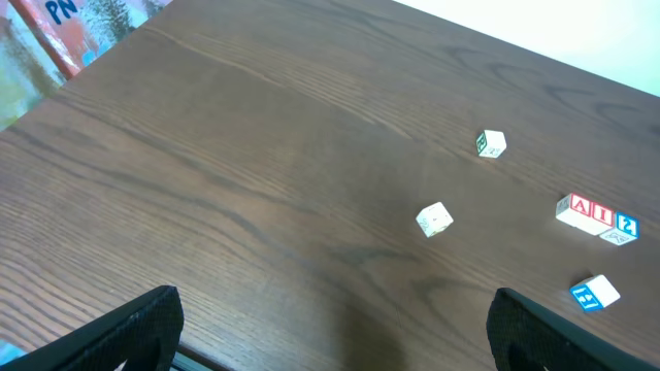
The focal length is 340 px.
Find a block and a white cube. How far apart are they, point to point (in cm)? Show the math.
Block: at (594, 293), depth ~ 39.6 cm
White cube: at (434, 220), depth ~ 42.5 cm
Difference in the image plane ~ 20.2 cm
Depth difference = 42.5 - 39.6 = 2.9 cm
Total distance = sqrt(difference in the image plane**2 + depth difference**2) = sqrt(20.2**2 + 2.9**2) = 20.4 cm
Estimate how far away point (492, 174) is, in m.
0.506
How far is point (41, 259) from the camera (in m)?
0.371
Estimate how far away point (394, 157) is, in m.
0.501
